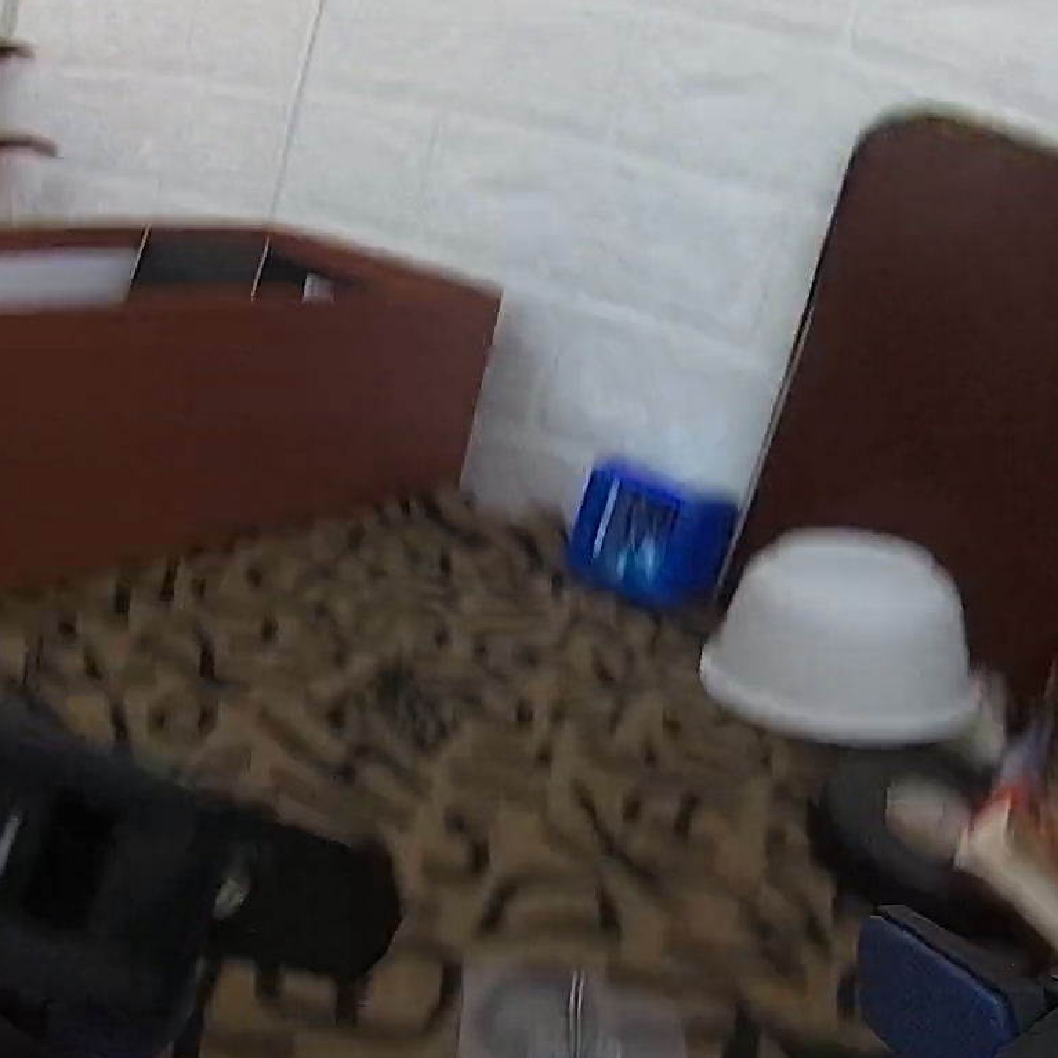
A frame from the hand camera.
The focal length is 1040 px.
The white bowl at 839,640 — how wide is it in reality? Tell me briefly.
About 3.9 inches, judging by the image.

Using depth, how far is the white bowl at 839,640 from the brown box at 33,409? Tell me briefly.
My estimate is 11.5 inches.

What's the camera's distance to the white bowl at 839,640? Tell me briefly.
14.4 inches from the camera.

